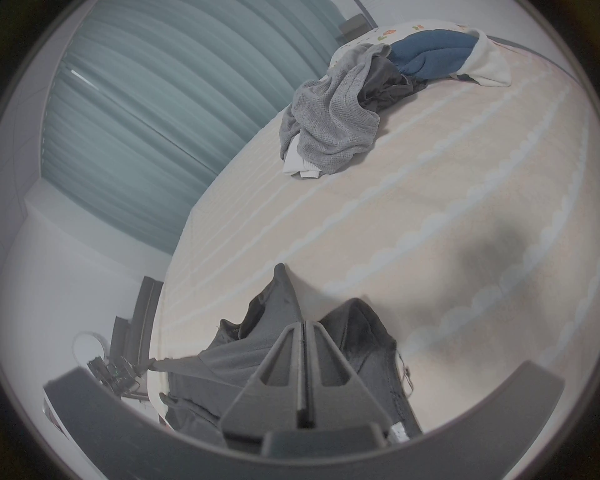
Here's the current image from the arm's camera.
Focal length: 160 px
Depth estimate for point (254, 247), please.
The depth is 292 mm.

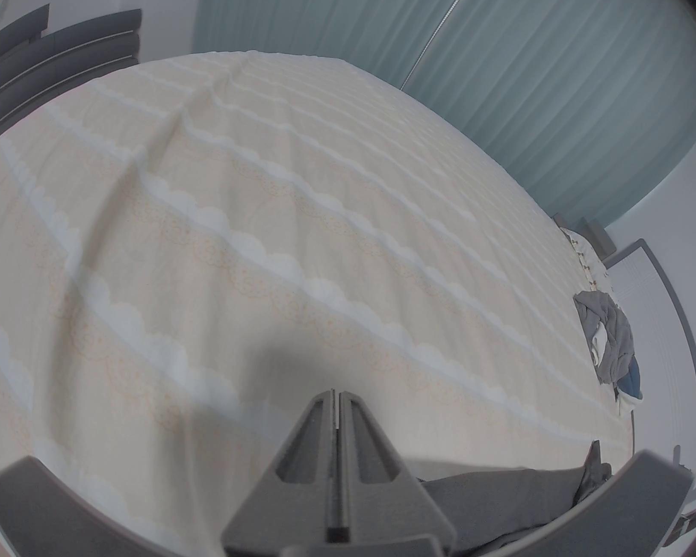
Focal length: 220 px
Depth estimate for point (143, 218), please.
The depth is 103 mm.

